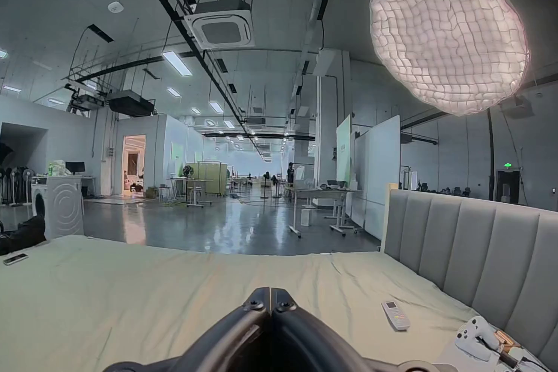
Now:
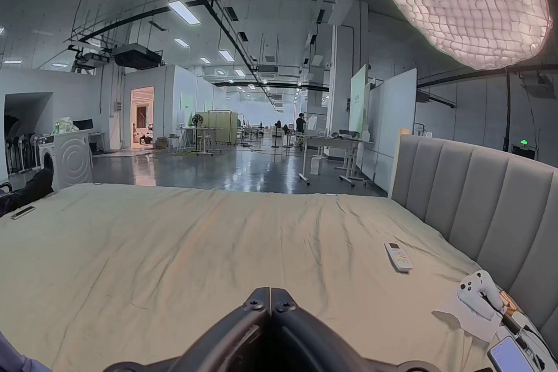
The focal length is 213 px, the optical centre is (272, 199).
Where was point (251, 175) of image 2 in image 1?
[241, 228]
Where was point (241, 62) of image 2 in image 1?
[230, 113]
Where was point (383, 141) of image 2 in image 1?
[371, 188]
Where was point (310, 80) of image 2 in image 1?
[296, 130]
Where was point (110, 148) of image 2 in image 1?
[101, 194]
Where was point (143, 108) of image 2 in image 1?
[134, 155]
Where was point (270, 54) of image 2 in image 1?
[258, 106]
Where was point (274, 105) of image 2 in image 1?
[262, 155]
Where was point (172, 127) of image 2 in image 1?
[163, 177]
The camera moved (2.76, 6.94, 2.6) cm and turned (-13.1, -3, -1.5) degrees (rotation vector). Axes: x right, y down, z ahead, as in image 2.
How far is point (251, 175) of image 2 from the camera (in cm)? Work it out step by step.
Match in image 1: (241, 228)
Lens distortion: small
Corrected for the turn = (241, 228) rotated by (13.1, 3, 1.5) degrees = (252, 178)
Parallax in y = 178 - 175 = 3 px, too small to triangulate
Depth ≈ 364.2 cm
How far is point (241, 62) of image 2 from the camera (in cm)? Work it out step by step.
Match in image 1: (230, 113)
Lens distortion: too large to triangulate
Depth ≈ 660.0 cm
